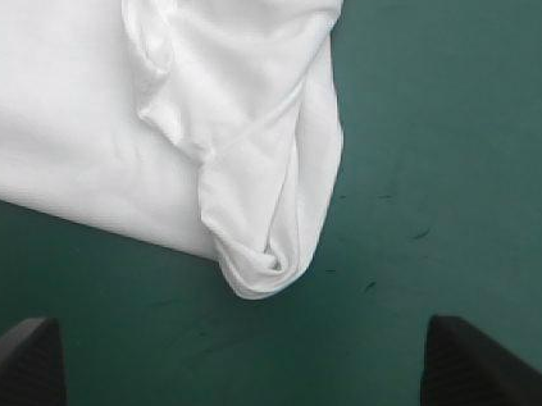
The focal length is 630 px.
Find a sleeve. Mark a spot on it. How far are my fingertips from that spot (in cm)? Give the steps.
Where the fingertips would meet: at (239, 362), depth ≈ 12.2 cm
Sleeve: at (231, 0), depth ≈ 27.0 cm
Ahead = object depth − fingertip depth = 27.0 − 12.2 = 14.8 cm
Right of the fingertips ≈ -0.2 cm
Down from the fingertips ≈ -11.5 cm
Total distance = √(ahead² + right² + down²) = √(14.8² + (-0.2)² + (-11.5)²) = 18.7 cm
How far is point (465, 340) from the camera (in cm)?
10.6
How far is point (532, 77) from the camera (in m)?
0.288
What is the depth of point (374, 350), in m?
0.285
